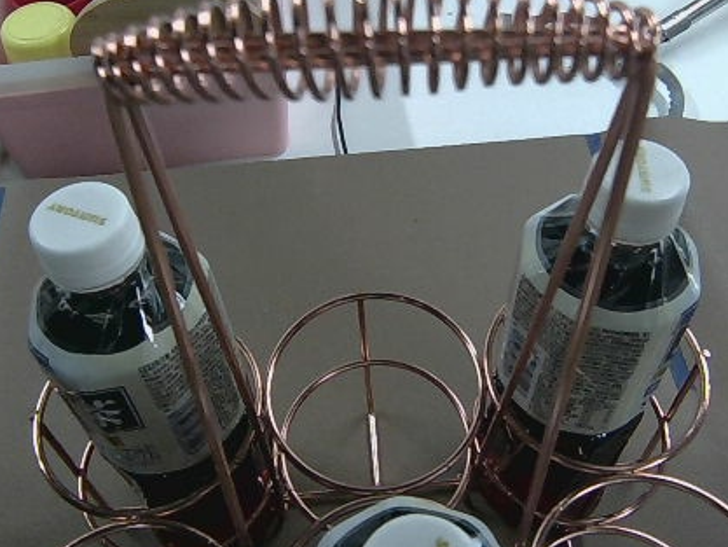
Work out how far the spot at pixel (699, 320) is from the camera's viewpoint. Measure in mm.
464 mm.
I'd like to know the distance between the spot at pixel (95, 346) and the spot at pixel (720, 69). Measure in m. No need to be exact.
0.67 m.
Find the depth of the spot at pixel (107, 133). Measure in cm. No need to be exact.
63 cm.
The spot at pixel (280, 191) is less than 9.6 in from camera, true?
No.
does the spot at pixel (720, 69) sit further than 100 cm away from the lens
No.
